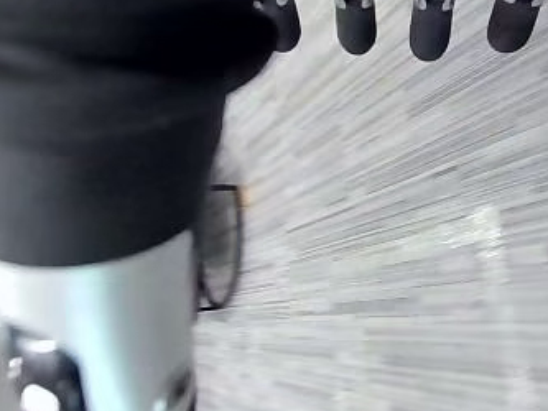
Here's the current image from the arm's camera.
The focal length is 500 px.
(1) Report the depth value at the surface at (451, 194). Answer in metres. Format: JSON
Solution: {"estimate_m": 0.92}
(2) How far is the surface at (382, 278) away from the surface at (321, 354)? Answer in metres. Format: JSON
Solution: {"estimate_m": 0.39}
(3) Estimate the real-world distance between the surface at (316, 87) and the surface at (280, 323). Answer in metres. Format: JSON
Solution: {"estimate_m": 0.76}
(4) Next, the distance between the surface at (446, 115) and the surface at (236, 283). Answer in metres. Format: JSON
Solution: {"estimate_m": 1.24}
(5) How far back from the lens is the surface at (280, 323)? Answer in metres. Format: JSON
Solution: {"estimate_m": 1.64}
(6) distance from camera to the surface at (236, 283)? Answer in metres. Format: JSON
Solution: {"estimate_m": 1.96}
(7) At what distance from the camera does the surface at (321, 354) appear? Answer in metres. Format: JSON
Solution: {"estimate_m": 1.42}
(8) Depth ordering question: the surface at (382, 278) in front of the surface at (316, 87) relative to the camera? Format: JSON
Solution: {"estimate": true}
